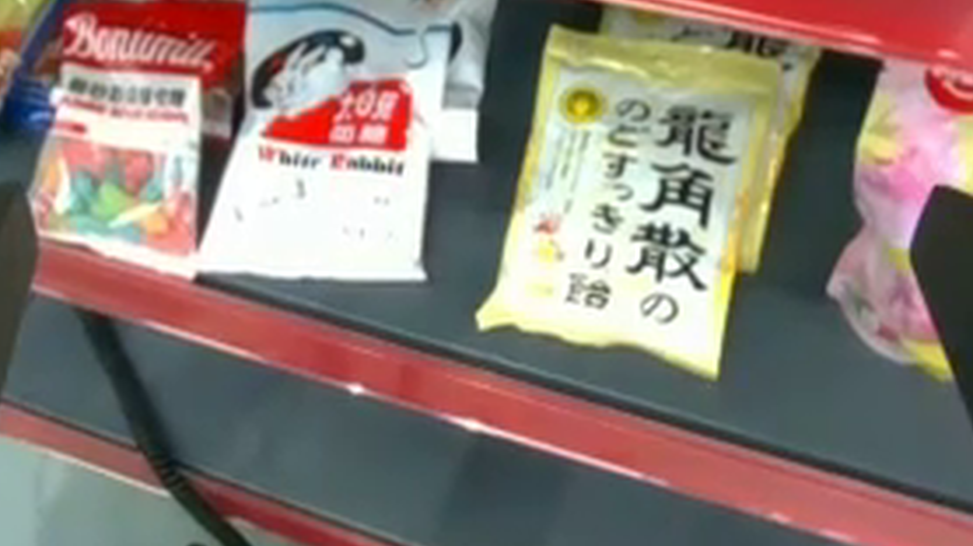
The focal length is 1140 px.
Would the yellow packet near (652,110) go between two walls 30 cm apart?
Yes
